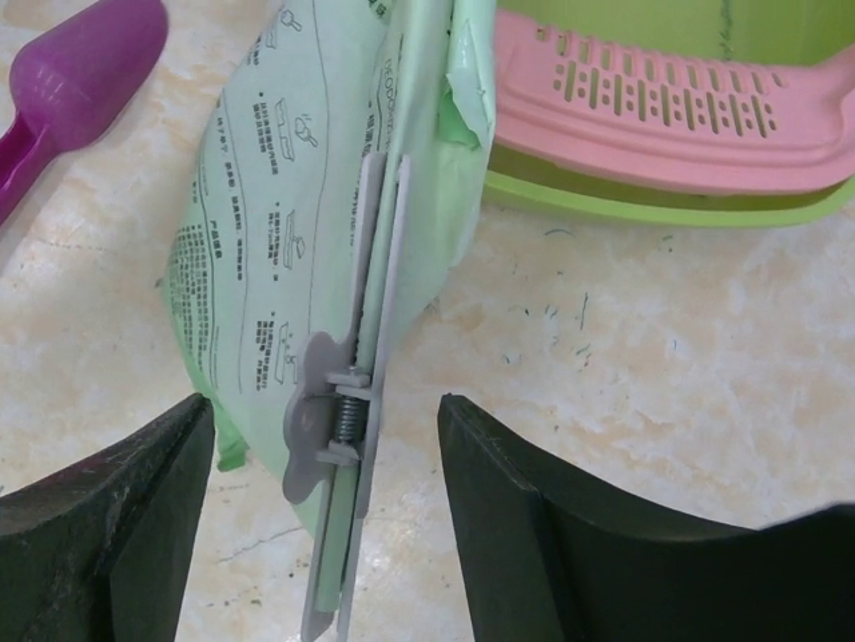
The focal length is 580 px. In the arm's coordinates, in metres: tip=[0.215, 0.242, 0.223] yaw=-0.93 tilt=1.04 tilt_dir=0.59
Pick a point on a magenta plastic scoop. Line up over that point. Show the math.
Magenta plastic scoop: pixel (82, 67)
Going straight down, the gripper lands at: (328, 404)
Gap right in the picture ≈ -0.133 m
Gap up in the picture ≈ 0.200 m
Picture right, in the arm's axes = (cos(yaw), sin(yaw)) = (cos(-0.93), sin(-0.93)) = (0.598, -0.802)
Picture up, in the arm's axes = (-sin(yaw), cos(yaw)) = (0.802, 0.598)
Move = gap right × picture right + gap up × picture up = -0.133 × (0.598, -0.802) + 0.200 × (0.802, 0.598) = (0.081, 0.226) m
New position = tip + move = (0.215, 0.242) + (0.081, 0.226) = (0.296, 0.468) m
Length of the move = √(0.081² + 0.226²) = 0.240 m
Lined up before the move (within 0.02 m)? 0.240 ≥ 0.02, so no
